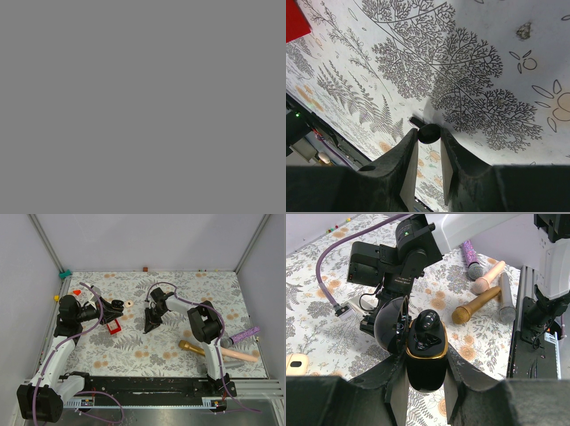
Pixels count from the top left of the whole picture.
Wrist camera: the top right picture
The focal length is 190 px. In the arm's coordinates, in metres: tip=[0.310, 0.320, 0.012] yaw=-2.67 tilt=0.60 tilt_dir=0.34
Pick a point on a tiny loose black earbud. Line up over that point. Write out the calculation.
Tiny loose black earbud: pixel (429, 132)
Spot straight below the gripper: (429, 131)
Gap right in the picture: about 0.000 m
Gap up in the picture: about 0.001 m
Picture right, in the arm's axes = (cos(yaw), sin(yaw)) = (cos(-2.67), sin(-2.67)) = (-0.891, -0.454)
Picture up, in the arm's axes = (-sin(yaw), cos(yaw)) = (0.454, -0.891)
Move = gap right * picture right + gap up * picture up = 0.000 * (-0.891, -0.454) + 0.001 * (0.454, -0.891) = (0.000, -0.001) m
New position = tip + move = (0.310, 0.320) + (0.000, -0.001) = (0.310, 0.319) m
Length of the move = sqrt(0.000^2 + (-0.001)^2) = 0.001 m
Lined up before the move (within 0.02 m)? 0.001 < 0.02, so yes
